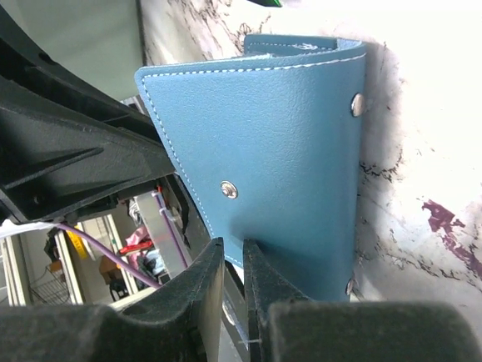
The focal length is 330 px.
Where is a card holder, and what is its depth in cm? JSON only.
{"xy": [259, 127], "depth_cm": 10.2}
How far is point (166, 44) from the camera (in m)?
0.252
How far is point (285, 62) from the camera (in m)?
0.086
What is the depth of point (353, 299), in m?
0.146
